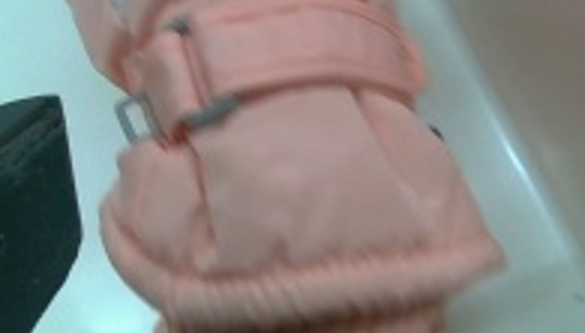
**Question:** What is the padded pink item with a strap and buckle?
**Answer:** a glove

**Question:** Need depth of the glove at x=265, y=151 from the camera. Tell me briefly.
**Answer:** Depth: 130mm.

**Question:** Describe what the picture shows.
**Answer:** A blurry close-up shows part of a padded pink glove with a buckled strap on a shiny white surface, with a dark object at the left edge.

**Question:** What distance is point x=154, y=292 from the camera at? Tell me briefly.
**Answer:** Point x=154, y=292 sits about 133mm away.

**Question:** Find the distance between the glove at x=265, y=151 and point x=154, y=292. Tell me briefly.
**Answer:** approx 36mm

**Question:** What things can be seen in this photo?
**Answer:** pink glove, dark object, white surface

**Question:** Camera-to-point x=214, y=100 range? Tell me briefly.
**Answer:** Roughly 133mm.

